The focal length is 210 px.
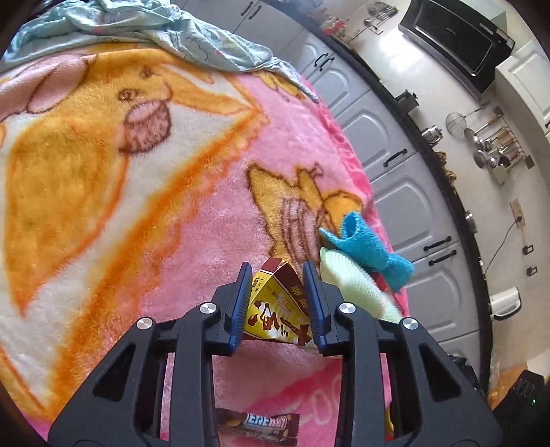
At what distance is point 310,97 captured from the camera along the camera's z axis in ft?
1.505

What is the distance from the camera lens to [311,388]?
140 mm

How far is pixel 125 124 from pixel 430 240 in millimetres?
923

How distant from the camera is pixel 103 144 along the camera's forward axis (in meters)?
0.119

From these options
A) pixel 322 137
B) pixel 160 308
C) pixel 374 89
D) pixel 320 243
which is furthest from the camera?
pixel 374 89

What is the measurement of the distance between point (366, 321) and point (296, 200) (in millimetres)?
176

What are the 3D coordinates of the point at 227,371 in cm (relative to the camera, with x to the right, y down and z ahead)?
(-3.2, 10.2, 11.2)

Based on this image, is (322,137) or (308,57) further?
(308,57)

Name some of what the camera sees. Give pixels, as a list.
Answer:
- brown energy bar wrapper (258, 423)
- light blue garment (154, 31)

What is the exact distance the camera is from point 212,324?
0.244 feet

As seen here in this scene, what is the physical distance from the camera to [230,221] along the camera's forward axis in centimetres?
16.9

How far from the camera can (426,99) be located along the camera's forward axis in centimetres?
100.3

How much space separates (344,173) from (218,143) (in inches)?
9.45

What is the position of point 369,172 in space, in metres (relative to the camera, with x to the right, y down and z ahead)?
(0.425, -0.209, 0.873)

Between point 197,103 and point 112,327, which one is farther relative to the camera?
point 197,103

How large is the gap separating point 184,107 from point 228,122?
5.5 centimetres

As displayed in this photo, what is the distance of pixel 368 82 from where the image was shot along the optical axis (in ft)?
2.655

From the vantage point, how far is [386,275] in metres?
0.239
